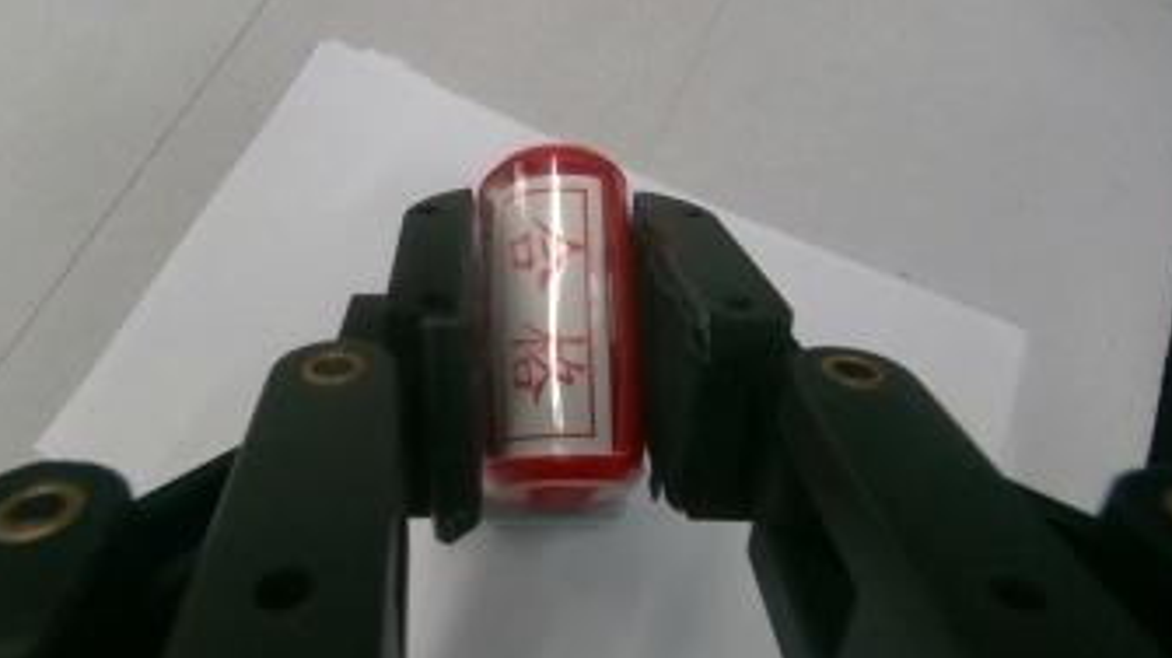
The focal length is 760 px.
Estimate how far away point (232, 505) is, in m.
0.061
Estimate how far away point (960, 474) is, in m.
0.064
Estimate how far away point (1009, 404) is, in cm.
14.4
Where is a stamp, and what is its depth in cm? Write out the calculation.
Pixel: (558, 330)
Endpoints: (549, 145), (562, 508)
Apparent size = sqrt((562 - 549)^2 + (508 - 145)^2) = 363 px
Actual size: about 5.1 cm
Depth = focal length * actual size / apparent size = 760 * 5.1 / 363 = 10.7 cm
